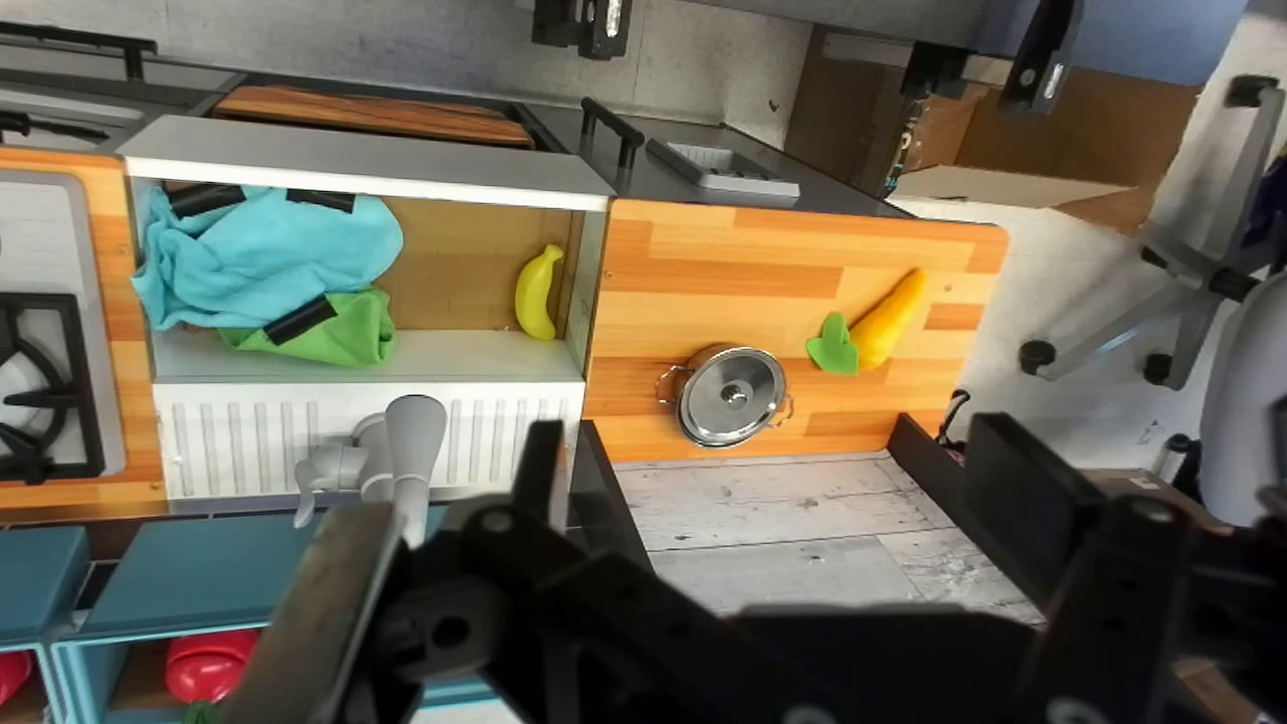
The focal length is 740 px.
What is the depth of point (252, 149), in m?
0.556
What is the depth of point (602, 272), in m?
0.606
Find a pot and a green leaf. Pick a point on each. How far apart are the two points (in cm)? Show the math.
Pot: pixel (726, 398), depth: about 67.7 cm
Green leaf: pixel (833, 353), depth: about 71.8 cm
Difference across the image: about 11.6 cm
Depth difference = 71.8 - 67.7 = 4.1 cm
Distance = sqrt(difference across the image^2 + depth difference^2) = sqrt(11.6^2 + 4.1^2) = 12.3 cm
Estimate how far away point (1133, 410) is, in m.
1.988
